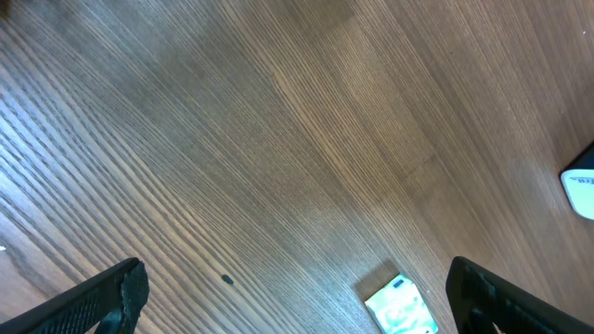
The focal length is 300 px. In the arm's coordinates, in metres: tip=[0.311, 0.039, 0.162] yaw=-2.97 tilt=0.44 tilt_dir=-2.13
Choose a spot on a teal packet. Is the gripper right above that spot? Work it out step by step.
Teal packet: at (396, 305)
Going straight down, the gripper lands at: (234, 180)
Gap right in the image ≈ 0.159 m
Gap up in the image ≈ -0.133 m
Image right, in the arm's axes = (cos(yaw), sin(yaw)) = (cos(-2.97), sin(-2.97)) = (-0.985, -0.171)
Image up, in the arm's axes = (-sin(yaw), cos(yaw)) = (0.171, -0.985)
Move = gap right × image right + gap up × image up = 0.159 × (-0.985, -0.171) + (-0.133) × (0.171, -0.985) = (-0.179, 0.104) m
Target = tip + move = (0.311, 0.039) + (-0.179, 0.104) = (0.132, 0.143) m
Distance to move = √((-0.179)² + 0.104²) = 0.207 m
Lined up (within 0.02 m)? 0.207 ≥ 0.02, so no
